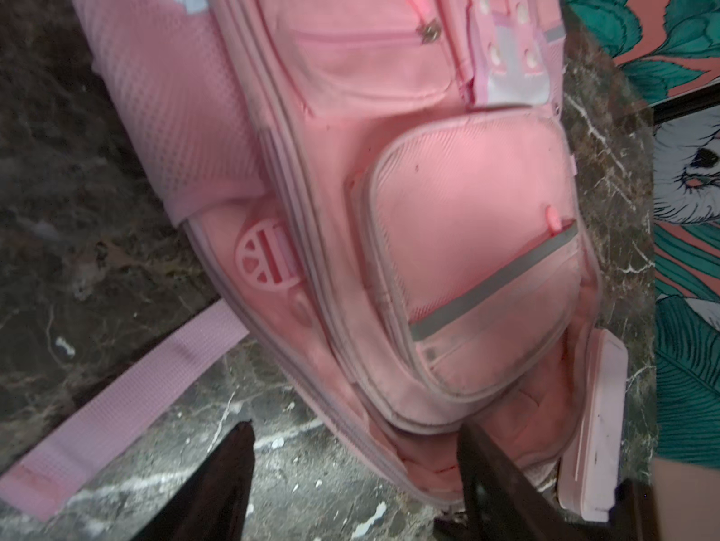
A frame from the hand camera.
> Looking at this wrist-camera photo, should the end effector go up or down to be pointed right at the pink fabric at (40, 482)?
Down
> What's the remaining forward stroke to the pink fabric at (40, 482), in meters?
0.019m
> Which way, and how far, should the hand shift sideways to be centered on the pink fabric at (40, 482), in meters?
Left: 0.135m
